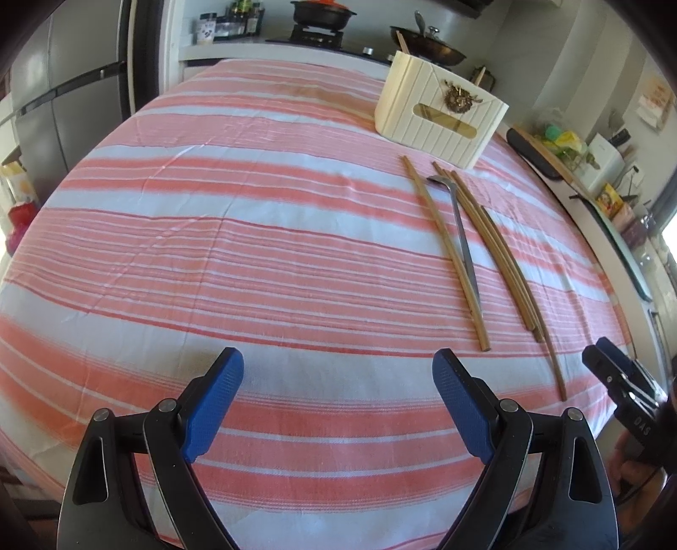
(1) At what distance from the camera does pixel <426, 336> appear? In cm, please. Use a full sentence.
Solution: Along the camera's viewing axis, pixel <426, 336> is 15cm out.
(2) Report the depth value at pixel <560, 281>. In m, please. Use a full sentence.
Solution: Pixel <560, 281> lies at roughly 0.24m from the camera.
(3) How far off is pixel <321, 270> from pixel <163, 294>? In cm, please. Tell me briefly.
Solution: Straight-line distance, pixel <163, 294> to pixel <321, 270>: 10cm.
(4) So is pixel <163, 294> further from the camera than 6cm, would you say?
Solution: Yes.
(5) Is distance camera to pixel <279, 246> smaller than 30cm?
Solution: Yes.
